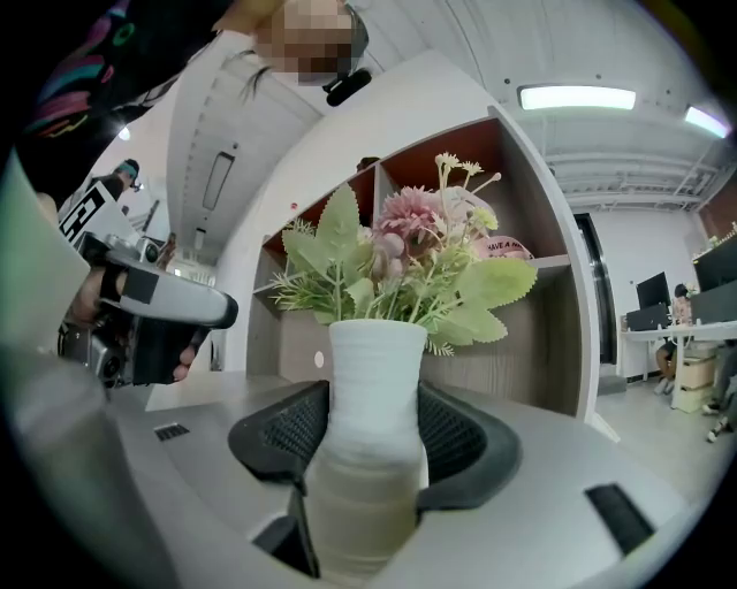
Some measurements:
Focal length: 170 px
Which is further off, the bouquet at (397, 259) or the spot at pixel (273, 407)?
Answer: The bouquet at (397, 259)
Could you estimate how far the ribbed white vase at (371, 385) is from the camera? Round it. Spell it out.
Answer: Nine centimetres
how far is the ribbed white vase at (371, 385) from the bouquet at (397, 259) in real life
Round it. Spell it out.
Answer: Seven centimetres
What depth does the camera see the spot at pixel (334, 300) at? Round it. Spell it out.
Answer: Eleven centimetres
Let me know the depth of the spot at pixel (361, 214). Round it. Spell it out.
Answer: Fifty-two centimetres
